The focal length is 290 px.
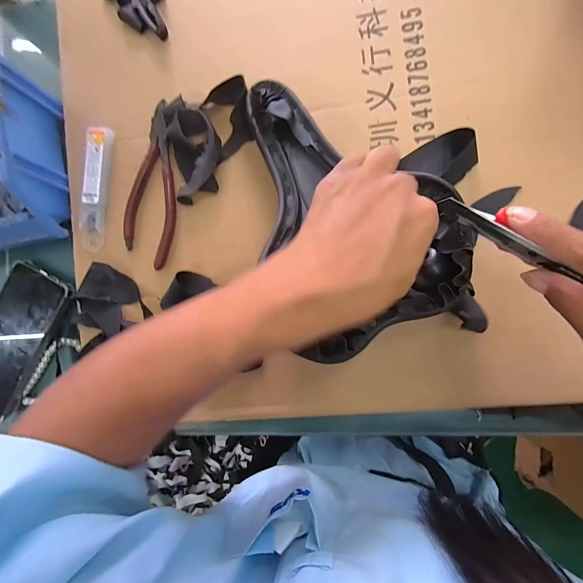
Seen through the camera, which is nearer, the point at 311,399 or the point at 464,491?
the point at 311,399

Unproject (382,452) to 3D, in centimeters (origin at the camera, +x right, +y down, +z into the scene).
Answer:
(12.2, 21.4, 38.8)

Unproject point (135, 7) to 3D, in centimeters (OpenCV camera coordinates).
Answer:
(-16.2, -29.4, 30.2)

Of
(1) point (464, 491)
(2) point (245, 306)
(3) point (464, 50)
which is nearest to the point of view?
(2) point (245, 306)

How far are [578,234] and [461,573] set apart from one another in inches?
7.81

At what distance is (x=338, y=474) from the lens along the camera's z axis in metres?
0.302

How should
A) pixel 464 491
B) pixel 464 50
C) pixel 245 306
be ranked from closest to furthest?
1. pixel 245 306
2. pixel 464 50
3. pixel 464 491

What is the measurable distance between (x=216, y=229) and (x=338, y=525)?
27.2cm

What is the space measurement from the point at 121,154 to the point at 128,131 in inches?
1.04

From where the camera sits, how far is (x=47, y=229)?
11.49 inches

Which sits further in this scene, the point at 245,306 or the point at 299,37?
the point at 299,37

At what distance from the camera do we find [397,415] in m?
0.291

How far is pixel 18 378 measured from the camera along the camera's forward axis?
12.34 inches

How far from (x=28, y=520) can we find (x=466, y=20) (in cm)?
47.3

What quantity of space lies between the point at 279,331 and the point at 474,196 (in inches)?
9.80

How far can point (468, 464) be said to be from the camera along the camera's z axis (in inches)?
15.71

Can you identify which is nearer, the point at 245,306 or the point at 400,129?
the point at 245,306

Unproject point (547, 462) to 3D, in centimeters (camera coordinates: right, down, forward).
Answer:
(78.6, 52.6, 89.2)

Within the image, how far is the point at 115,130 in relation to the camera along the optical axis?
12.12 inches

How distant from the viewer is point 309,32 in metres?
0.293

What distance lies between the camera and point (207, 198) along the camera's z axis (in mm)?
296

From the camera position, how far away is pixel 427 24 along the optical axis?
0.917 feet

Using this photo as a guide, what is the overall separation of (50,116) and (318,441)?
50.6 cm
